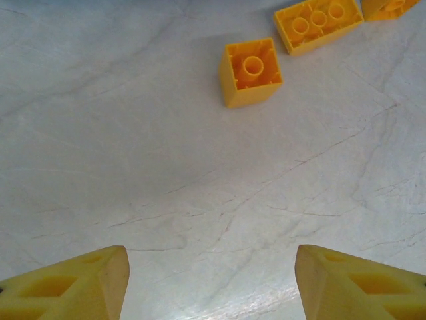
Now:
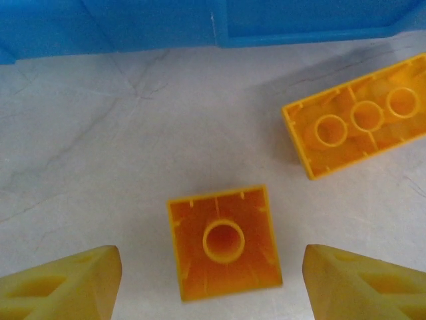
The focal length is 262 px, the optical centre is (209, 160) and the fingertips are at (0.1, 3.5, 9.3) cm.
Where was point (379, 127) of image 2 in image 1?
[325, 24]
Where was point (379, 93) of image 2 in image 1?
[324, 8]
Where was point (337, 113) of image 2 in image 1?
[303, 17]
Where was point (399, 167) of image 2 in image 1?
[338, 55]
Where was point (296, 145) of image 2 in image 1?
[282, 32]
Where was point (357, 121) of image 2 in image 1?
[313, 21]
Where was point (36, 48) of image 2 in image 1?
out of view
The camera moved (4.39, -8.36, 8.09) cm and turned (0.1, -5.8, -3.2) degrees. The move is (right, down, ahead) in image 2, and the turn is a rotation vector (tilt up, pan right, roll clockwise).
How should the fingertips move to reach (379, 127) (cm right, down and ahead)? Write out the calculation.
In image 1: (325, 24)
Lens distortion: small
Corrected for the turn = (325, 24) rotated by (-0.1, 5.8, 3.2) degrees = (366, 25)
Disparity in y = 25 - 127 = -102 px
Pixels from centre = 25 - 160 = -135 px
Depth = (focal length × move down - pixels from centre × move ahead) / disparity = (262 × (-8.36) - (-135) × 8.09) / (-102) = (-2190.32 - (-1092.15)) / (-102) = -1098.17 / (-102) = 10.8 cm
Right of the camera = (x - centre x) × depth / focal length = (379 - 209) × 10.8 / 262 = 7.0 cm
Down from the camera = (y - centre y) × depth / focal length = (127 - 160) × 10.8 / 262 = -1.4 cm
Offset = (right, down, depth) - fingertips = (7.0, -1.4, 10.8) - (0.1, 3.5, 9.3) = (6.9, -4.9, 1.5) cm
Would the fingertips close on that exact spot? no
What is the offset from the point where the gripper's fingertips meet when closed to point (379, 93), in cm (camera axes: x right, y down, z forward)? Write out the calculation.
In image 1: (324, 8)
Lens distortion: small
Corrected for the turn = (324, 8) rotated by (-0.1, 5.8, 3.2) degrees = (366, 8)
Disparity in y = 8 - 93 = -85 px
Pixels from centre = 8 - 160 = -152 px
Depth = (focal length × move down - pixels from centre × move ahead) / disparity = (262 × (-8.36) - (-152) × 8.09) / (-85) = (-2190.32 - (-1229.68)) / (-85) = -960.64 / (-85) = 11.3 cm
Right of the camera = (x - centre x) × depth / focal length = (379 - 209) × 11.3 / 262 = 7.3 cm
Down from the camera = (y - centre y) × depth / focal length = (93 - 160) × 11.3 / 262 = -2.9 cm
Offset = (right, down, depth) - fingertips = (7.3, -2.9, 11.3) - (0.1, 3.5, 9.3) = (7.2, -6.4, 2.0) cm
Would the fingertips close on that exact spot? no
